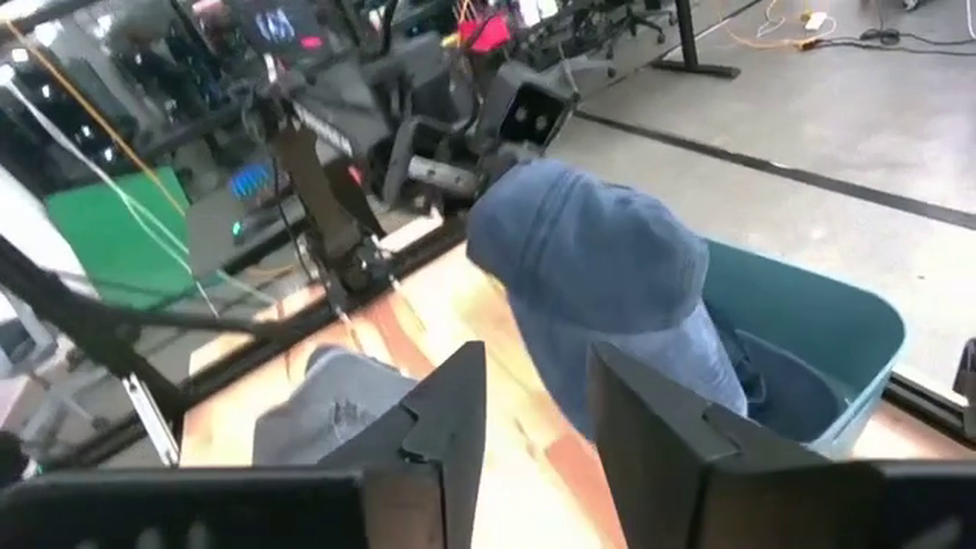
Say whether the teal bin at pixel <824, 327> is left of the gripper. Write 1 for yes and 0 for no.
0
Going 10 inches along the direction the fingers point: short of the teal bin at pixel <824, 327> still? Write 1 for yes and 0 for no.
1
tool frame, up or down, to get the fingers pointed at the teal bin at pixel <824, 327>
down
